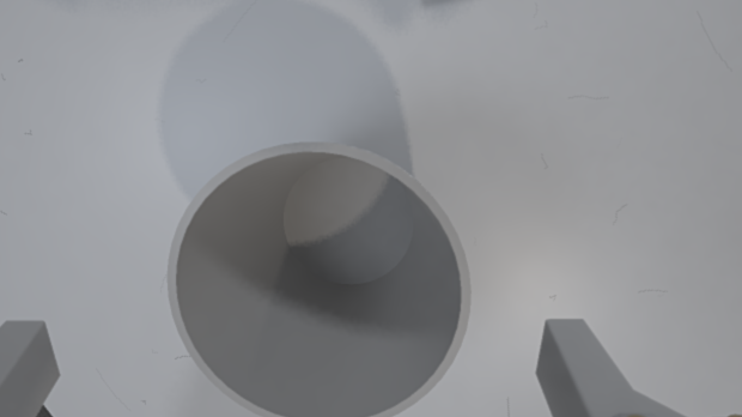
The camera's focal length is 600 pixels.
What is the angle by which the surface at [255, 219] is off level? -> 78 degrees
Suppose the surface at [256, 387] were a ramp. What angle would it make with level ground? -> 82 degrees
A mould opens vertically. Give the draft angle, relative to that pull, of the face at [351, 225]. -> 90 degrees
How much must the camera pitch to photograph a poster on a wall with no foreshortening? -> 75 degrees
